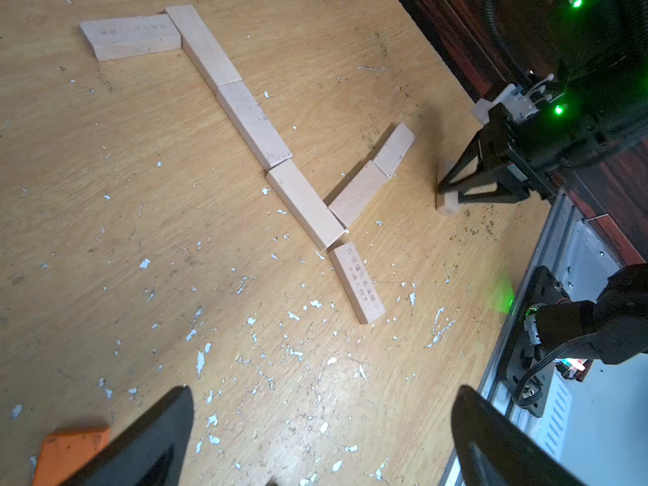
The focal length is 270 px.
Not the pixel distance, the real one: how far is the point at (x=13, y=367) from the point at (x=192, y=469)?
12.5 centimetres.
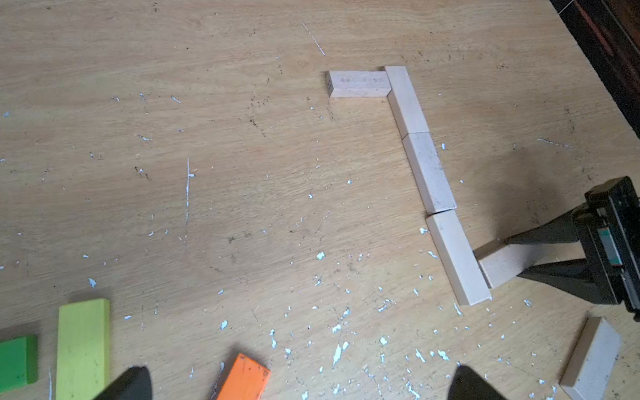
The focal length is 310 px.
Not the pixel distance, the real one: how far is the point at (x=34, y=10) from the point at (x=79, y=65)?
7.5 centimetres.
